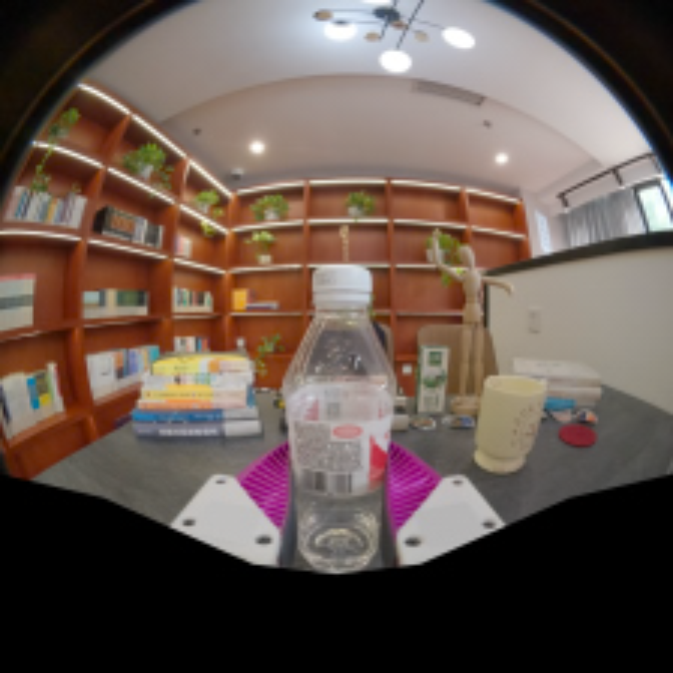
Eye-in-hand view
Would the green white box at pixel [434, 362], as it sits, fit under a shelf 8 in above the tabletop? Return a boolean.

true

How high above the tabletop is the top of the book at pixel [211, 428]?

It reaches 0.8 in.

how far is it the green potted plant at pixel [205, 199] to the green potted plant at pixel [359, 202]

About 57.3 in.

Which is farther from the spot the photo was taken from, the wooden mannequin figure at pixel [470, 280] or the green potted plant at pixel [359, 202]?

The farther one is the green potted plant.

